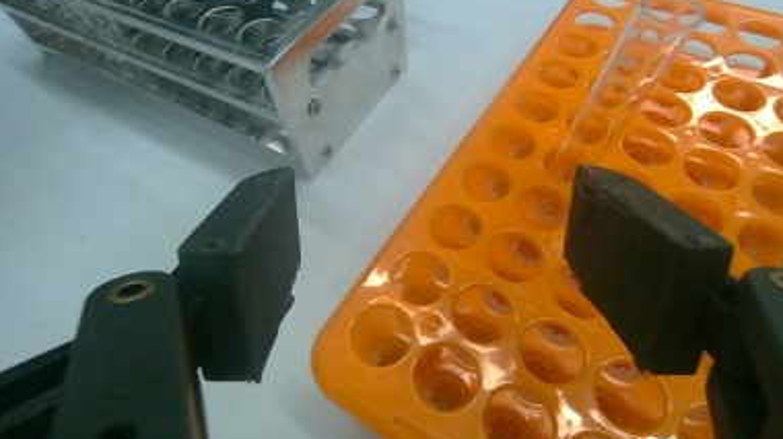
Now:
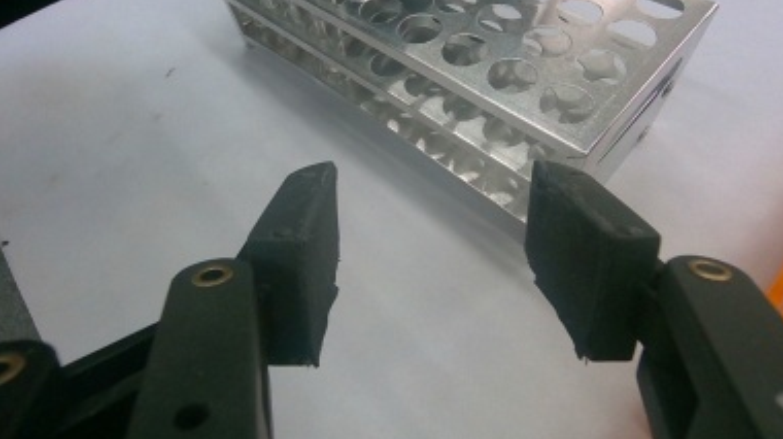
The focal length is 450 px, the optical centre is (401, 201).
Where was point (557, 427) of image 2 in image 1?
[316, 312]
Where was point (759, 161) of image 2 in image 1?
[491, 79]
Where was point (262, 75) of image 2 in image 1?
[61, 78]
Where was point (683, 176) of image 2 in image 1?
[431, 100]
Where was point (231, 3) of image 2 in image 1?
[12, 12]
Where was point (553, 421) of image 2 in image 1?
[312, 308]
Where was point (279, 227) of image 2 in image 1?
on the gripper
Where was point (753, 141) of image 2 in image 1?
[487, 65]
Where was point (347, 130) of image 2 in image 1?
[141, 113]
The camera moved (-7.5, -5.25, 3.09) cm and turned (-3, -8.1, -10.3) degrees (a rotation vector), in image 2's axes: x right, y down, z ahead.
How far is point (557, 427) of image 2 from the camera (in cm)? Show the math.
Match in image 1: (316, 312)
Lens distortion: small
With the camera's turn undone = (316, 312) rotated by (3, 8.1, 10.3) degrees = (365, 275)
Shift in x = 365 - 557 = -192 px
Pixels from centre = 365 - 401 = -36 px
Depth = (focal length * move right - pixels from centre * move ahead) / shift = (450 * (-7.5) - (-36) * 3.09) / (-192) = (-3375 - (-111.24)) / (-192) = -3263.76 / (-192) = 17.0 cm
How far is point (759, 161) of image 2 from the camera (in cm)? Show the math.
Match in image 1: (491, 79)
Lens distortion: small
With the camera's turn undone = (491, 79) rotated by (3, 8.1, 10.3) degrees = (585, 73)
Shift in x = 585 - 759 = -174 px
Pixels from centre = 585 - 401 = 184 px
Depth = (focal length * move right - pixels from centre * move ahead) / shift = (450 * (-7.5) - 184 * 3.09) / (-174) = (-3375 - 568.56) / (-174) = -3943.56 / (-174) = 22.7 cm
